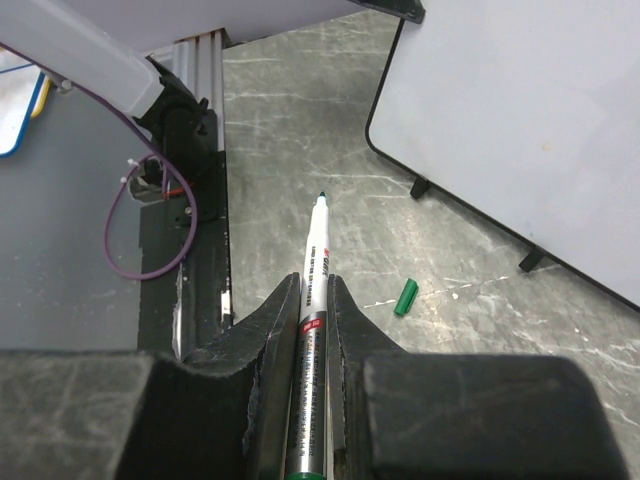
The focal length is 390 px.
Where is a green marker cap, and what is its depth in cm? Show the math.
Location: (410, 290)
Endpoints: (398, 315), (415, 281)
Apparent size = sqrt((415 - 398)^2 + (315 - 281)^2) = 38 px
True size ≈ 4.2 cm
Depth = focal length * true size / apparent size = 390 * 4.2 / 38 = 43.1 cm
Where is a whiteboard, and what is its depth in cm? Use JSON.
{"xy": [507, 104], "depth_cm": 40.2}
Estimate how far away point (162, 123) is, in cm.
45.9
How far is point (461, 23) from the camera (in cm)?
39.0
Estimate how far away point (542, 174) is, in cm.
39.7
